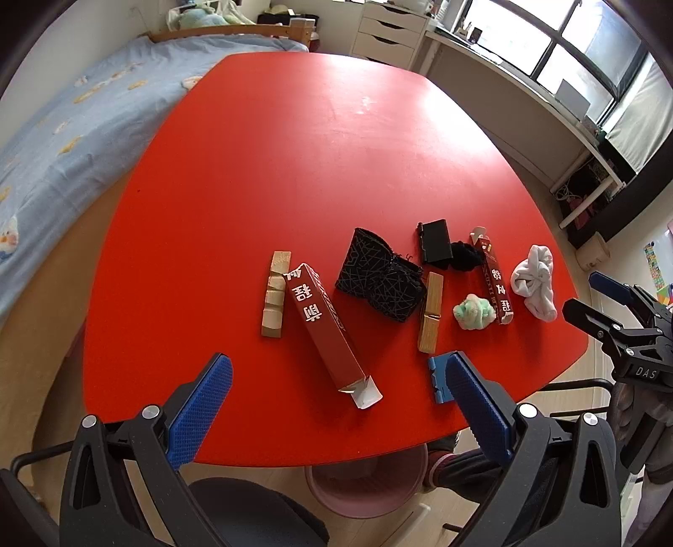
**If you measured from the camera, would the green-white crumpled wad seen at (473,312) or the black clip seen at (435,247) be closer?**
green-white crumpled wad

**Looking at this photo, what's the depth of the pink bin seen at (366,484), in millimetres?**
429

**I'd like to know the distance between the pink bin seen at (366,484) and the green-white crumpled wad seen at (473,312). Answer in millimetres.**
484

**What depth would a depth sensor at the camera report for the white rolled sock seen at (535,283), in millimetres?**
188

